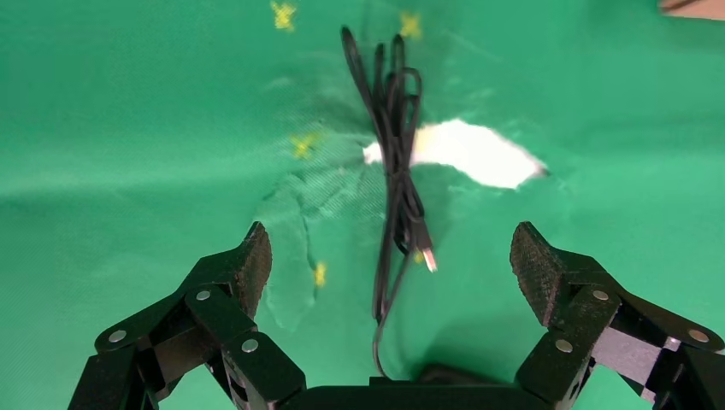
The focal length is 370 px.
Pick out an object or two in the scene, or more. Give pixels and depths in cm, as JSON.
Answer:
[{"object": "mouse", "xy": [444, 372], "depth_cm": 22.8}]

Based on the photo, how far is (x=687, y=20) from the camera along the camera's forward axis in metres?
0.216

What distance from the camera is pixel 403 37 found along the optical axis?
0.666 feet

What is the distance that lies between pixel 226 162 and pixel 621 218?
236 mm

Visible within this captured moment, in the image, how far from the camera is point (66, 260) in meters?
0.201

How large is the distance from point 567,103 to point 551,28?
0.142 ft

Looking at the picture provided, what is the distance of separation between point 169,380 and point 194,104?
0.487 ft

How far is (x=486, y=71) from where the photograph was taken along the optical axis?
20.9 centimetres

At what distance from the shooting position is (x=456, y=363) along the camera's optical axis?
23.0 cm

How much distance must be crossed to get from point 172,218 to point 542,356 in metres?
0.192

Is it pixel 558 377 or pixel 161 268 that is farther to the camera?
pixel 161 268

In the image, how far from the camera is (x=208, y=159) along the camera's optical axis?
20.1 centimetres

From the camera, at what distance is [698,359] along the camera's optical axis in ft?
0.261

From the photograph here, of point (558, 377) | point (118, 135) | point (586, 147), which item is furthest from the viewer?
point (586, 147)

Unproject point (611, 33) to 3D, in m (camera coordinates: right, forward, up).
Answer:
(0.142, 0.213, 0.101)

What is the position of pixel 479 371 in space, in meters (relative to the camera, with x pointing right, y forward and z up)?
(0.071, 0.233, -0.102)

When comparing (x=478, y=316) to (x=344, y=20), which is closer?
(x=344, y=20)

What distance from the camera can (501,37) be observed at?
0.208 metres
